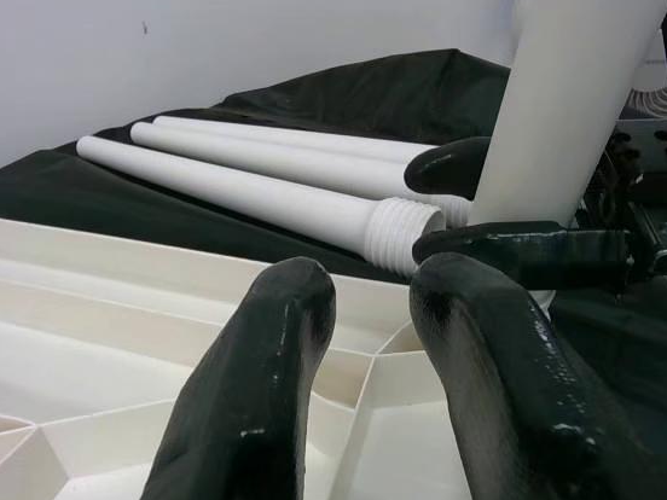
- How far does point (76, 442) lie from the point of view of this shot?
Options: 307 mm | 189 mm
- 189 mm
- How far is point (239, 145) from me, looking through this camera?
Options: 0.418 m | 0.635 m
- 0.418 m
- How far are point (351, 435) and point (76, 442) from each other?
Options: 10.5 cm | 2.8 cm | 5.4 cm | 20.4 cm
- 10.5 cm
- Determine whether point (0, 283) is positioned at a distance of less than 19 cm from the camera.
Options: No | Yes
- No
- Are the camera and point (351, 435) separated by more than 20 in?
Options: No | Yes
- No
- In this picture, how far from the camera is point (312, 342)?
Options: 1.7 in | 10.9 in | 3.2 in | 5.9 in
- 3.2 in
